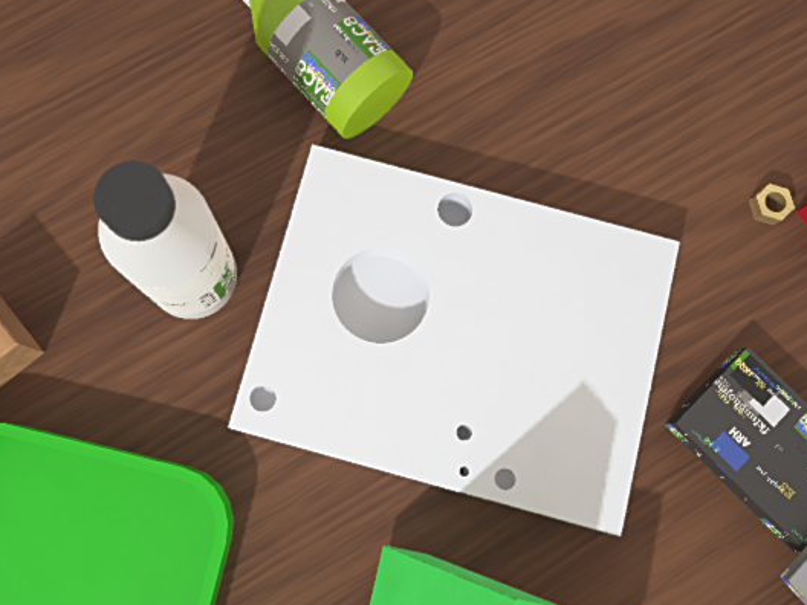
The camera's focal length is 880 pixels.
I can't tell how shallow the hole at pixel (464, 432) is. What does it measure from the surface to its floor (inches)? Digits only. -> 0.6
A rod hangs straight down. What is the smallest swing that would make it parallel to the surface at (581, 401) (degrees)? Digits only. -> 90
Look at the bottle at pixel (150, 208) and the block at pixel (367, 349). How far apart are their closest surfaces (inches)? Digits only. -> 0.8
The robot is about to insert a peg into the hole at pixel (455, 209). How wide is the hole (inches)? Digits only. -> 0.8
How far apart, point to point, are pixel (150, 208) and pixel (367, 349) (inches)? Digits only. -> 6.4
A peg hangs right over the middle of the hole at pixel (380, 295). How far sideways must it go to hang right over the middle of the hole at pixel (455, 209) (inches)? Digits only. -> 2.5
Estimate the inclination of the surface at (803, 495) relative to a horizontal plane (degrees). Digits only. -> 0
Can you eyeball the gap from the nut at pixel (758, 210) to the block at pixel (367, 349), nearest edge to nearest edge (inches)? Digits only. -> 2.2
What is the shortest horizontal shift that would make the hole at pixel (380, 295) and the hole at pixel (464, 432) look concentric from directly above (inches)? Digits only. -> 3.3
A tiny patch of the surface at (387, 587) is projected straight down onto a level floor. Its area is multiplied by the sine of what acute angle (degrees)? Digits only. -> 28
